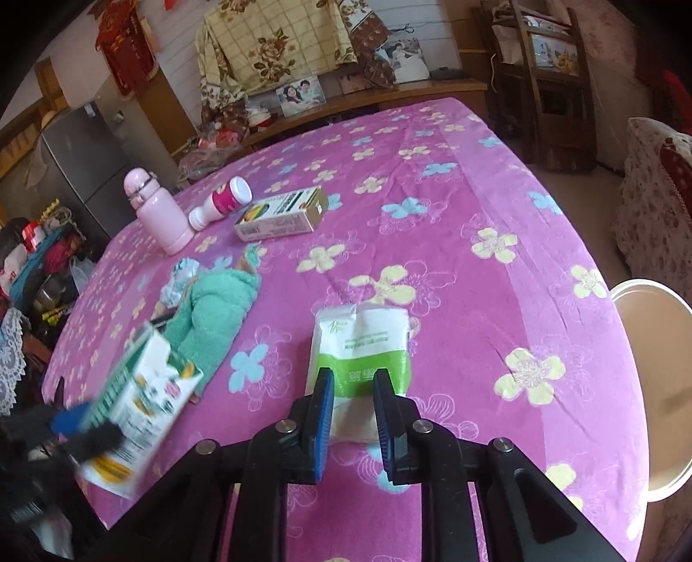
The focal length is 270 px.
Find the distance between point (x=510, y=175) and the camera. Roughly 22.9 cm.
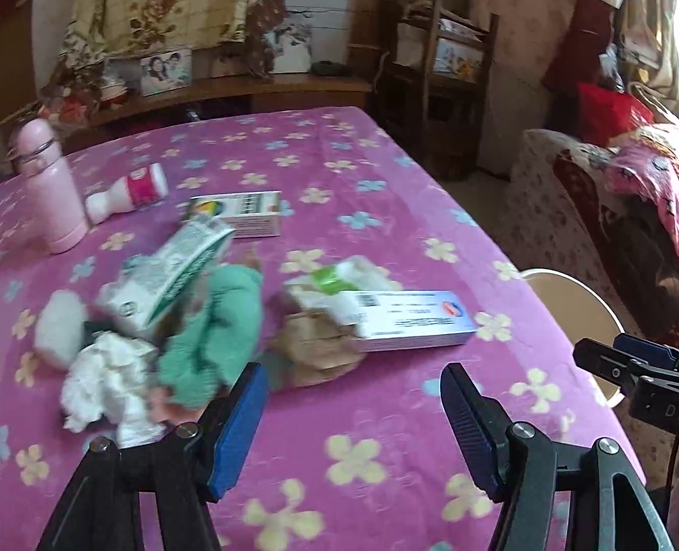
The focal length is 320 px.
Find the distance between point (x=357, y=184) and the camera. Roughly 42.0 cm.
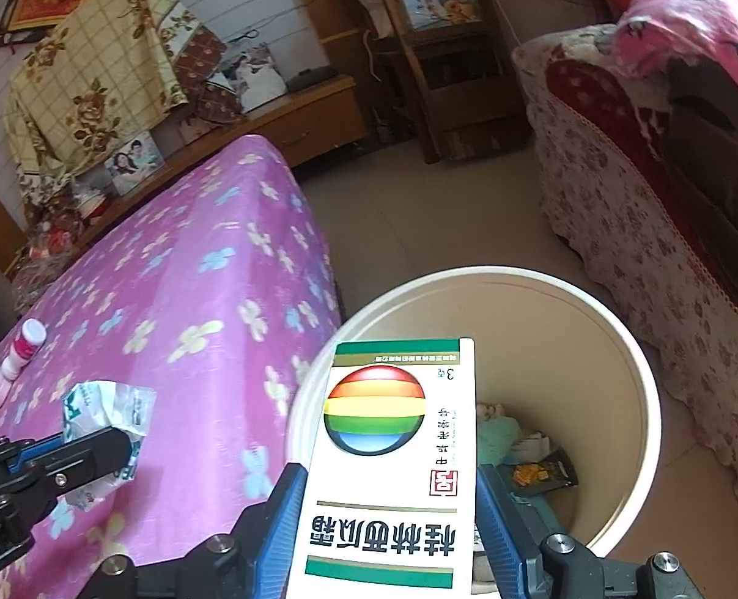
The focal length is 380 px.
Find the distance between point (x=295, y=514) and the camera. Roughly 9.1 cm.
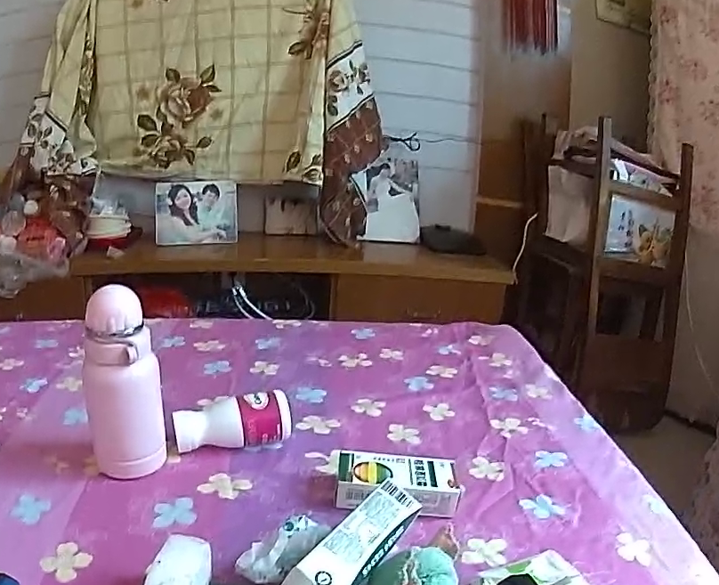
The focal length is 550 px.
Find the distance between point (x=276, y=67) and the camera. Roughly 155.3 cm.
